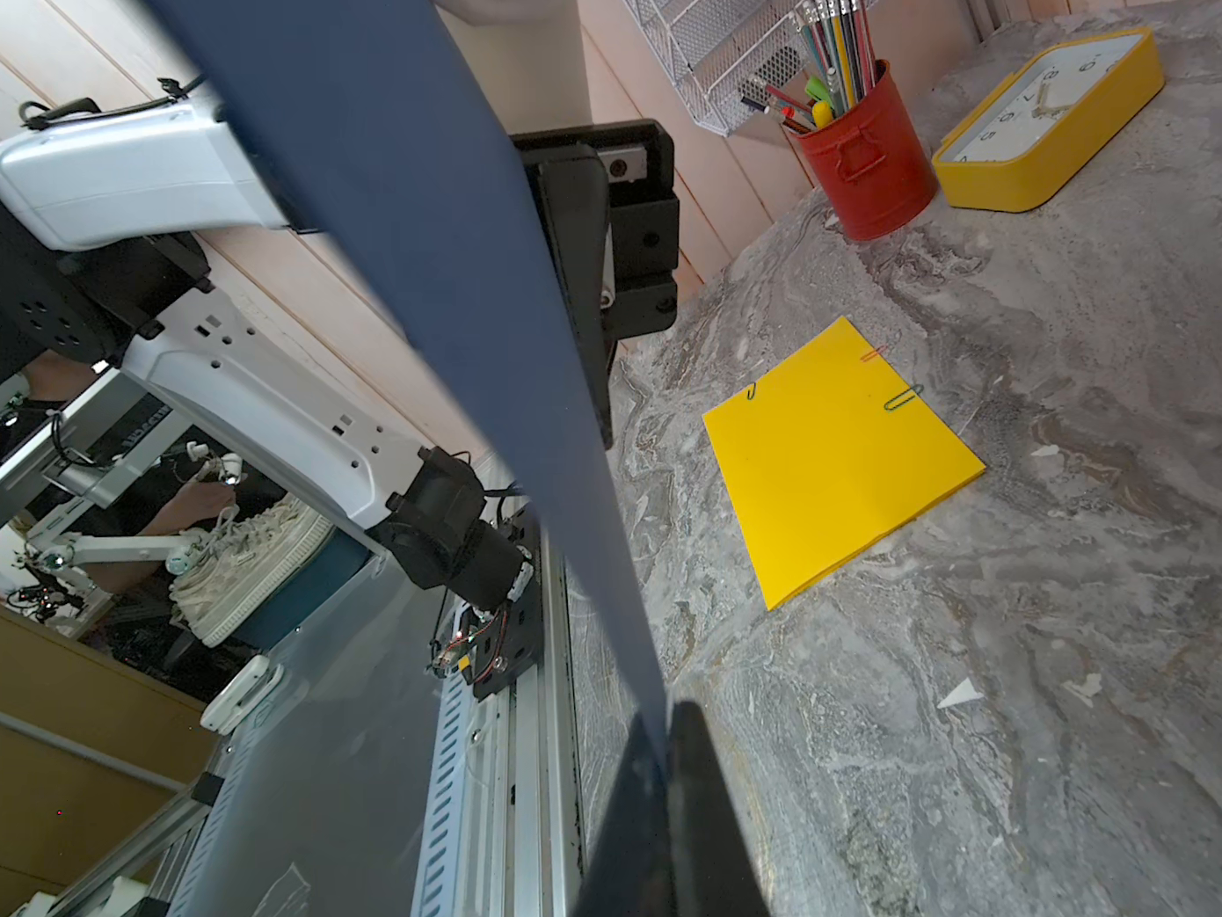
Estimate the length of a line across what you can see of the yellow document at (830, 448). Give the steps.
True size ~ 15.5 cm
Edge pixels: (735, 511), (919, 390)
Size in the image = sqrt((919 - 735)**2 + (511 - 390)**2) = 220 px
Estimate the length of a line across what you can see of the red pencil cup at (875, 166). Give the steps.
True size ~ 11.2 cm
Edge pixels: (846, 112), (906, 223)
Size in the image = sqrt((906 - 846)**2 + (223 - 112)**2) = 126 px
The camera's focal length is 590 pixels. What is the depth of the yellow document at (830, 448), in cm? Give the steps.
Distance = focal length * true size / size in the image = 590 * 15.5 / 220 = 41.6 cm
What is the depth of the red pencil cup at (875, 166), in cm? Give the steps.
Distance = focal length * true size / size in the image = 590 * 11.2 / 126 = 52.4 cm
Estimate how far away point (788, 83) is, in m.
0.588
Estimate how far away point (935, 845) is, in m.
0.244
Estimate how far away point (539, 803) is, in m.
0.390
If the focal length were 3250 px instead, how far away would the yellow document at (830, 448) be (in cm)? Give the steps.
Distance = focal length * true size / size in the image = 3250 * 15.5 / 220 = 229.0 cm
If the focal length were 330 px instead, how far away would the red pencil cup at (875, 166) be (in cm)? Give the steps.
Distance = focal length * true size / size in the image = 330 * 11.2 / 126 = 29.3 cm
